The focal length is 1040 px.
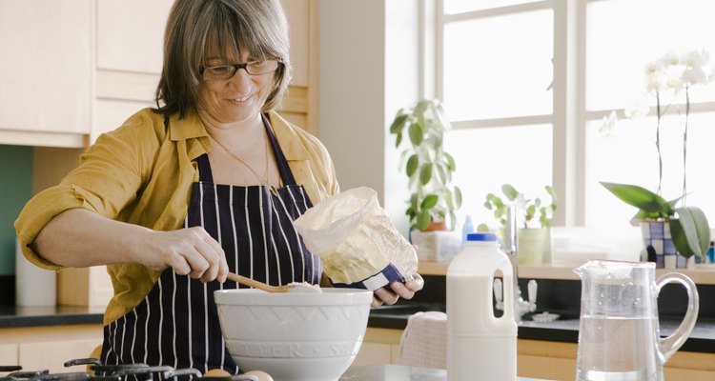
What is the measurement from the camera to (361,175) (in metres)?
4.18

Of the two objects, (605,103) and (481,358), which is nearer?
(481,358)

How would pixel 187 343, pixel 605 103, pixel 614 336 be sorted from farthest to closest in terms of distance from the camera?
pixel 605 103 > pixel 187 343 > pixel 614 336

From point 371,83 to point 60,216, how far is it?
2745 mm

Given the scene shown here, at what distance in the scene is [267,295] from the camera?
4.40ft

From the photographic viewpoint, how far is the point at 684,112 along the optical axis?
3.53 m

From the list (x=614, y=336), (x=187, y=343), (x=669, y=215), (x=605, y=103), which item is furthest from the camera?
(x=605, y=103)

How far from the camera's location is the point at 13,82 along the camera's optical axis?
334 centimetres

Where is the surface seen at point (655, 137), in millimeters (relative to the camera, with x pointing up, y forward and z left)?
(183, 3598, -1030)

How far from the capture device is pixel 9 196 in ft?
12.4

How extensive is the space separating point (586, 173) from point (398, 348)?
1.02 m

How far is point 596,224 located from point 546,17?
810mm

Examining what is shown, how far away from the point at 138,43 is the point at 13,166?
0.66m

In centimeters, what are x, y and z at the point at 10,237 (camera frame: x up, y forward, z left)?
(-17, 379, 126)

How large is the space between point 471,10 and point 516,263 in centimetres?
132

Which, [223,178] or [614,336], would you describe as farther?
[223,178]

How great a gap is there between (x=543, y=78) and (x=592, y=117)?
27 centimetres

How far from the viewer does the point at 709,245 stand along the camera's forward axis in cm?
316

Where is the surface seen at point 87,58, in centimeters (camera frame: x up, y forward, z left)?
(45, 351, 91)

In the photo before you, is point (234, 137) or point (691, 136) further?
point (691, 136)

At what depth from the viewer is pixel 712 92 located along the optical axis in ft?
11.4

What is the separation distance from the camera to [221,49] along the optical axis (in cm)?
177

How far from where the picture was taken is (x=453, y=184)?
424 cm
